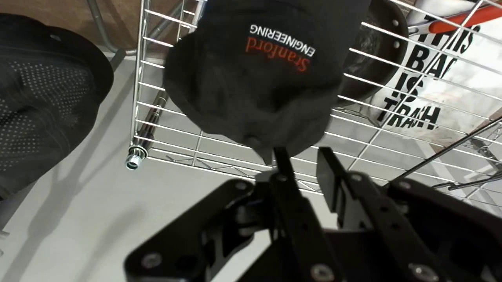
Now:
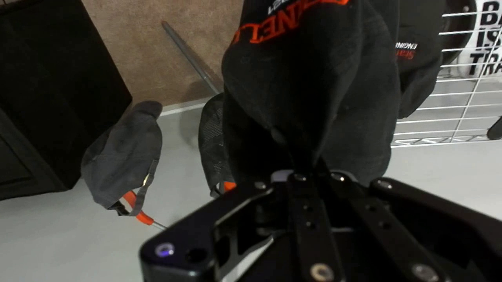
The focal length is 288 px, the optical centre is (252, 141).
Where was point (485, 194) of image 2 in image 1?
hidden
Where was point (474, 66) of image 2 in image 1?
[384, 113]
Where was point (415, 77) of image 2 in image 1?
[298, 99]
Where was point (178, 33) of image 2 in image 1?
out of view
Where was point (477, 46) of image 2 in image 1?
[396, 89]
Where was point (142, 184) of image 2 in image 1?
out of view
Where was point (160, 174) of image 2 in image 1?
out of view
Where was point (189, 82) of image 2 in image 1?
[84, 18]
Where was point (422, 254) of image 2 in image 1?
on the gripper
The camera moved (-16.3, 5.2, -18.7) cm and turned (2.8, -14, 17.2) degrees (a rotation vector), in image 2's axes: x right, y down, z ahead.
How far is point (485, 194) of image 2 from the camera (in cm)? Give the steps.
Same point in image 1: hidden, so can't triangulate
Estimated depth ≈ 81.0 cm
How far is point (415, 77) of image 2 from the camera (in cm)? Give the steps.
Same point in image 1: (298, 99)
Lens distortion: small
Without the rotation = (298, 99) rotated by (-2.8, 14, -17.2) degrees = (359, 88)
Shift in x = 359 - 415 = -56 px
Pixels from centre = 359 - 252 = 107 px
Depth = (focal length * move right - pixels from centre * move ahead) / shift = (288 * (-16.3) - 107 * (-18.7)) / (-56) = (-4694.4 - (-2000.9)) / (-56) = -2693.5 / (-56) = 48.1 cm
